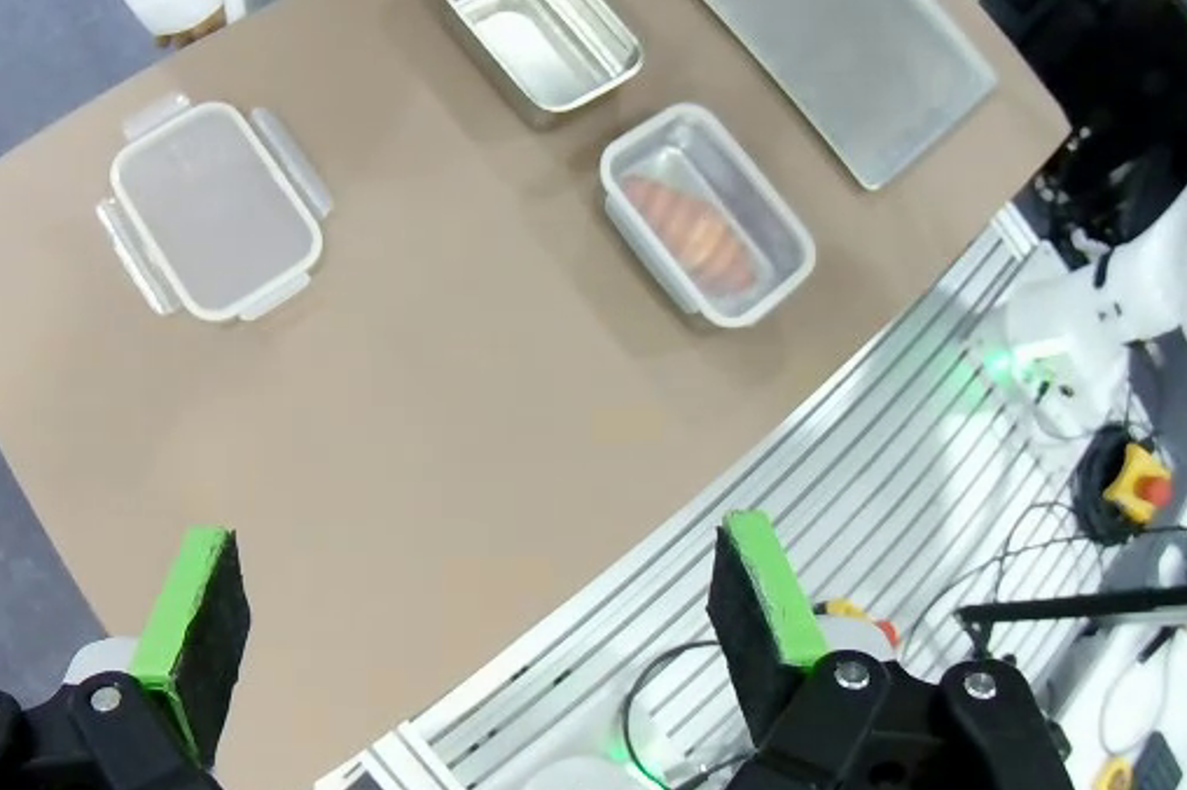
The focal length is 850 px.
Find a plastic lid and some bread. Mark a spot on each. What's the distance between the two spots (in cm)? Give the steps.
Plastic lid: pixel (227, 230), depth: about 69.3 cm
Bread: pixel (690, 225), depth: about 74.7 cm
Difference across the image: about 40.3 cm
Depth difference = 74.7 - 69.3 = 5.4 cm
Straight-line distance = sqrt(difference across the image^2 + depth difference^2) = sqrt(40.3^2 + 5.4^2) = 40.7 cm
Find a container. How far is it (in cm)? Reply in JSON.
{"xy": [533, 19], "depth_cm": 80.4}
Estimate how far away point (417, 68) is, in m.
0.767
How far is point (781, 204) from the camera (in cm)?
71.5
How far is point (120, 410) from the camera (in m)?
0.639
